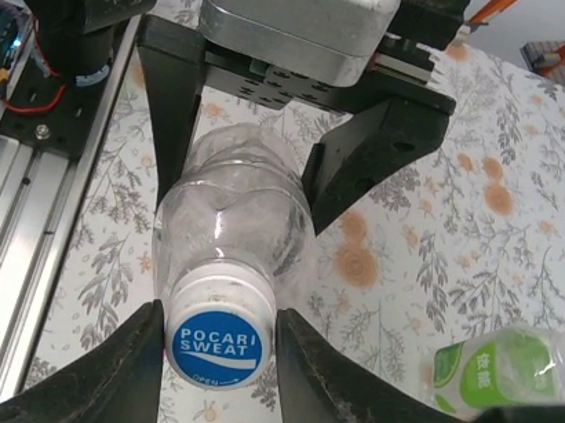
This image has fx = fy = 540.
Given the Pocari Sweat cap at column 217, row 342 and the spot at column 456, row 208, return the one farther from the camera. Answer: the spot at column 456, row 208
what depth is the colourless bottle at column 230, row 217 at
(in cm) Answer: ~17.7 centimeters
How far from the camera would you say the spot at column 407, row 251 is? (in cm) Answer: ~55.5 centimeters
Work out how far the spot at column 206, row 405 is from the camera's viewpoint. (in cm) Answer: ~40.6 centimeters
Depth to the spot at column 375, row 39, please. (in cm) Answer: ~12.8 centimeters
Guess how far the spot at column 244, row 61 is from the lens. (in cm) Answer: ~22.1 centimeters
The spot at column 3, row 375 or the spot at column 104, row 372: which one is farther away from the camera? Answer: the spot at column 3, row 375
